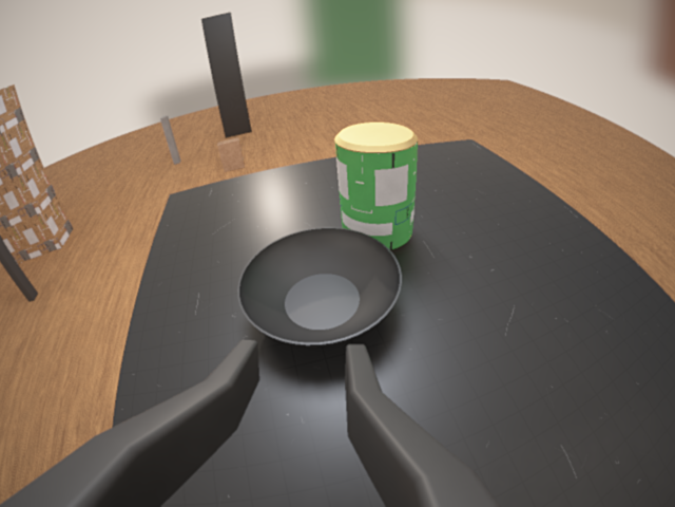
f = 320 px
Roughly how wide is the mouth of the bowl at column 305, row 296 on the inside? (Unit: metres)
0.126

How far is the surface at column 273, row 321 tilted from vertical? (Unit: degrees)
56

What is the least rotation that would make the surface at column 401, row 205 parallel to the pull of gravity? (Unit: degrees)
0

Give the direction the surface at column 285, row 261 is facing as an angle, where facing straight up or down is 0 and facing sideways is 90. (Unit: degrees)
38

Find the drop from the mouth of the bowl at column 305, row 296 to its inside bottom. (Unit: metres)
0.028

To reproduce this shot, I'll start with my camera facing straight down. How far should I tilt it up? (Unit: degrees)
50

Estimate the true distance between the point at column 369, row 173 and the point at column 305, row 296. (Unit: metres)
0.116

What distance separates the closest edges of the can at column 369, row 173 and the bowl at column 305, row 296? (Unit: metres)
0.010

